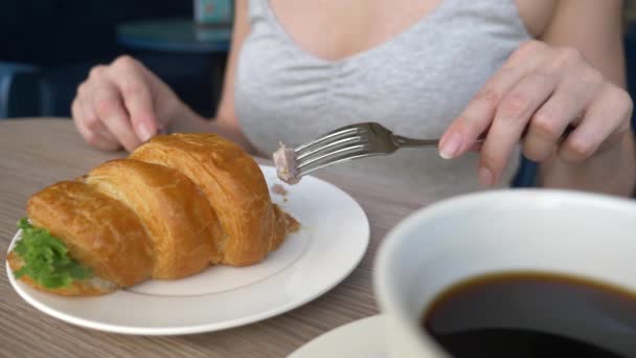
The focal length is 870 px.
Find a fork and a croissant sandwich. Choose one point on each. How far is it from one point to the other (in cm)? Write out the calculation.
Fork: pixel (350, 149), depth ≈ 52.3 cm
Croissant sandwich: pixel (150, 218), depth ≈ 47.7 cm
Difference in the image plane ≈ 11.9 cm
Depth difference = 52.3 − 47.7 = 4.6 cm
Distance = √(difference in the image plane² + depth difference²) = √(11.9² + 4.6²) = 12.8 cm
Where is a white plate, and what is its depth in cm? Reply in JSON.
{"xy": [232, 286], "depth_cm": 46.5}
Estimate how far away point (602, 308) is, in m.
0.339
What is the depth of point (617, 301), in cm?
34.2
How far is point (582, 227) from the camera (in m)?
0.340
